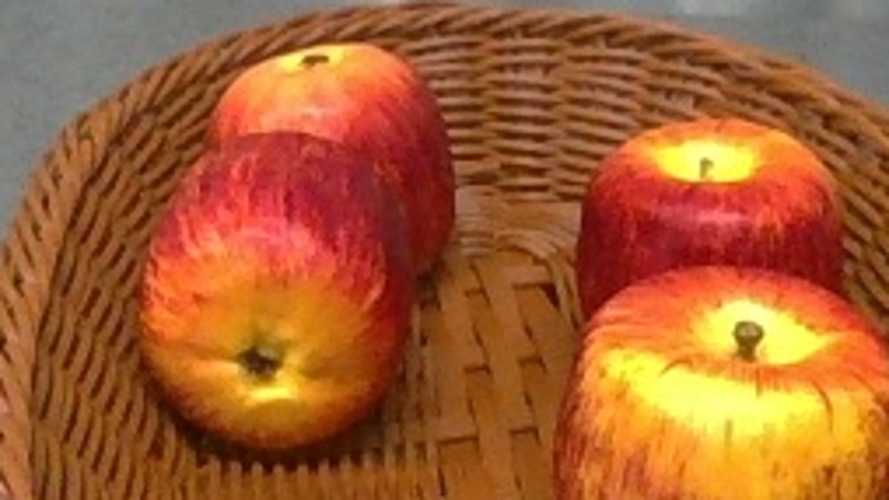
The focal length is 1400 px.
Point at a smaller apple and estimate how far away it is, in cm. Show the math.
Location: (708, 190)
Edge pixels: (580, 225), (834, 196)
Apparent span = sqrt((834 - 580)^2 + (225 - 196)^2) = 256 px
Real span ≈ 6.2 cm
Depth = focal length * real span / apparent span = 1400 * 6.2 / 256 = 33.9 cm
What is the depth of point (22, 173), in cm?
49.8
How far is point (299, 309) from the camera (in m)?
0.313
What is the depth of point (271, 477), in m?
0.329
